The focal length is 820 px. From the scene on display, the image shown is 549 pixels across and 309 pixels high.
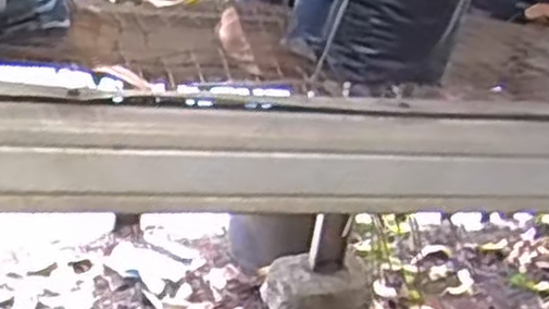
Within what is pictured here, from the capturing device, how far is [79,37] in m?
0.870

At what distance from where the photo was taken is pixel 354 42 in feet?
2.424

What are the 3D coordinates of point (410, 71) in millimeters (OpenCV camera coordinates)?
(125, -76, 764)

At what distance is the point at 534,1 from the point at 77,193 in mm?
860

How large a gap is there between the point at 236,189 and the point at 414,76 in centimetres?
26.7

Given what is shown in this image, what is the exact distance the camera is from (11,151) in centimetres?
52.3

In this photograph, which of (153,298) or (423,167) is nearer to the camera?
(423,167)

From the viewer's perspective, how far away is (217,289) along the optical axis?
1.807 m

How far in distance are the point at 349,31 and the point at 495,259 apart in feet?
5.133

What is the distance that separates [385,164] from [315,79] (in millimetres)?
162

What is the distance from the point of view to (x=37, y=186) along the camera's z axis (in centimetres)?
53.1

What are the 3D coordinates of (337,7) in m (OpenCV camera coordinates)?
(0.056, -0.131, 0.736)

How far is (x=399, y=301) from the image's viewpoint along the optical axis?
1828 mm

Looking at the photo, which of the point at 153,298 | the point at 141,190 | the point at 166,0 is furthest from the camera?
the point at 153,298

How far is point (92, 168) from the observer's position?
0.542 m

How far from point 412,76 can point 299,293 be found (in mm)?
999

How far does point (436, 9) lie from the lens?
741 mm

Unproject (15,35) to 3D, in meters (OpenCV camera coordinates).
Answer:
(-0.196, -0.090, 0.612)

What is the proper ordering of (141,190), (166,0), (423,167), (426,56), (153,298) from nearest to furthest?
(141,190), (423,167), (426,56), (166,0), (153,298)

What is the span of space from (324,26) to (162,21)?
22.7cm

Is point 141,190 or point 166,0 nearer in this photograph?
point 141,190

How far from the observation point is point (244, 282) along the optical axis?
184.3 cm

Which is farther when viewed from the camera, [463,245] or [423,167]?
[463,245]
